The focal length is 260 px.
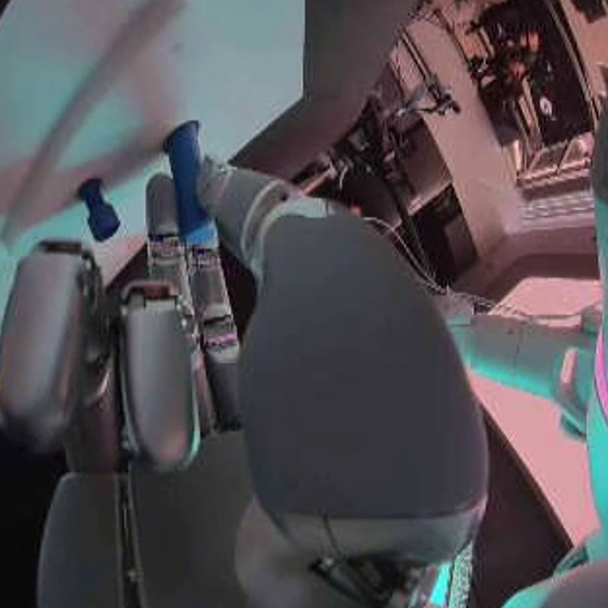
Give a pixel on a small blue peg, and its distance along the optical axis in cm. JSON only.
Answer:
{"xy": [185, 171], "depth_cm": 11.3}

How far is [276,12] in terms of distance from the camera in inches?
3.57

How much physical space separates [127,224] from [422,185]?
144.9 cm

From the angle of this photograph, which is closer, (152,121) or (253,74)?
(152,121)

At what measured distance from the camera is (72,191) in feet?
0.260

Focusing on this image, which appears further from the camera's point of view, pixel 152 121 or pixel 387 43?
pixel 387 43

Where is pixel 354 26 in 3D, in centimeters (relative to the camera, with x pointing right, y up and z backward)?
(4.5, 16.3, -15.1)

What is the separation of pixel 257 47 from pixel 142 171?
8.1 cm

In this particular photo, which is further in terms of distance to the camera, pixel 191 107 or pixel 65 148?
pixel 191 107

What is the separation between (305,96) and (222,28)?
15.2 cm

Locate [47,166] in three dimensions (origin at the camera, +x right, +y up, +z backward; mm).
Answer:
(-91, 39, -58)

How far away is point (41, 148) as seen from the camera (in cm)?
5.1

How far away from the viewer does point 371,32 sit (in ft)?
0.576

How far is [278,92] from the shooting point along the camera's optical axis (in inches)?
6.51

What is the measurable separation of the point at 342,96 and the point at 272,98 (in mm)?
167

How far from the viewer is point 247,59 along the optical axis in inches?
4.23

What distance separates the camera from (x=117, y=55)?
0.051 meters

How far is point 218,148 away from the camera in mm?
169
